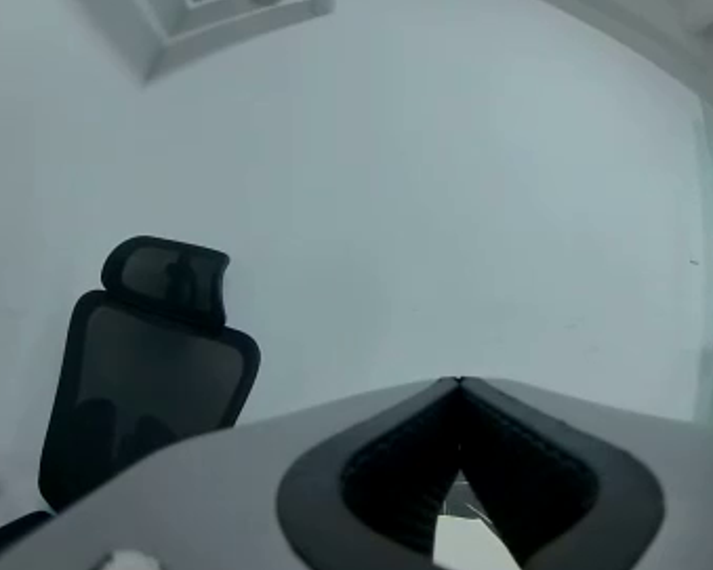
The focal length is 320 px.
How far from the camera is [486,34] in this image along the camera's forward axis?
0.915 metres

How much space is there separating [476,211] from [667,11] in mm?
2570

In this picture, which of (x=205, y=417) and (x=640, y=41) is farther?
(x=640, y=41)

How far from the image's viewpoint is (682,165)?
926 mm

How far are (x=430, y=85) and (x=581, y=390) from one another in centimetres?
121.1

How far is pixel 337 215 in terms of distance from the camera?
0.927 m

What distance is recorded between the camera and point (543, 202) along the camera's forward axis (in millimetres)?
926

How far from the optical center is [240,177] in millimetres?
923

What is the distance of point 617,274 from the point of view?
0.929m

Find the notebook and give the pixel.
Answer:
[478,560]

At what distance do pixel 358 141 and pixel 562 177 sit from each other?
2.426ft

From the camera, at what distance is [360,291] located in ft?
3.047

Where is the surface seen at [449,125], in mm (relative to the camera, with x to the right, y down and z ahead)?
(281, -525, 921)

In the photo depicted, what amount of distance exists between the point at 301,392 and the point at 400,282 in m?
0.416

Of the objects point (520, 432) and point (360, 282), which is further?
point (360, 282)

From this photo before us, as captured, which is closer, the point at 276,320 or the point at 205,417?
the point at 205,417

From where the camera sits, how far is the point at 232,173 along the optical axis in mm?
924

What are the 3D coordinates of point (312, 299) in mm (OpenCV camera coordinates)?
(-123, 41, 929)
